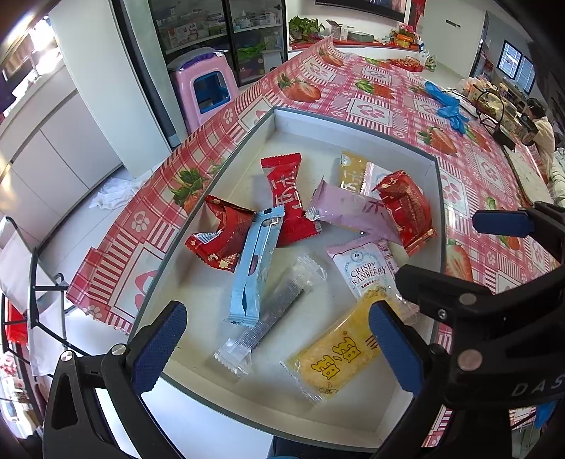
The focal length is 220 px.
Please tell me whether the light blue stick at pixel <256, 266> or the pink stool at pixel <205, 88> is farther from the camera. pink stool
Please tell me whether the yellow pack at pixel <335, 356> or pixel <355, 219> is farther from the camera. pixel <355, 219>
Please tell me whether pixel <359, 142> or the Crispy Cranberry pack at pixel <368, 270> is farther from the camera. pixel <359, 142>
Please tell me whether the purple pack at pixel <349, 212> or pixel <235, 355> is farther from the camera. purple pack at pixel <349, 212>
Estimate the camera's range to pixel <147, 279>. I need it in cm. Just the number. 16.3
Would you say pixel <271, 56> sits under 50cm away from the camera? no
